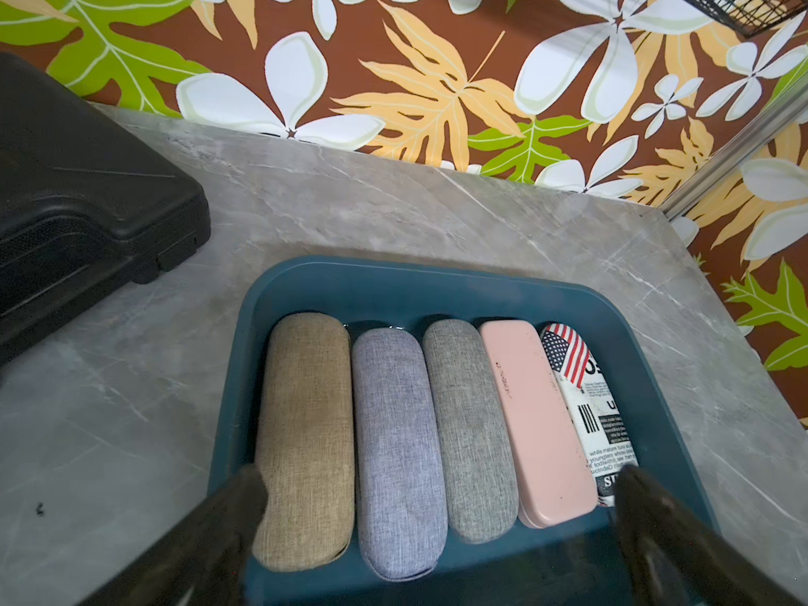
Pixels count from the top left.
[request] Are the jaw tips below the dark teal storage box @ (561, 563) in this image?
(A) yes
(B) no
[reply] B
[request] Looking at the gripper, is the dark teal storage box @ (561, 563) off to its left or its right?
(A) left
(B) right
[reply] B
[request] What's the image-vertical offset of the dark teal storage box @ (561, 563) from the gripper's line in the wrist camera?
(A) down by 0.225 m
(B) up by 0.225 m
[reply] A
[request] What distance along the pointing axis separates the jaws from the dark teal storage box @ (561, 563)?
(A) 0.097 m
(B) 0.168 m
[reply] A
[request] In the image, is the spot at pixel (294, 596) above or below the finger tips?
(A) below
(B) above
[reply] A
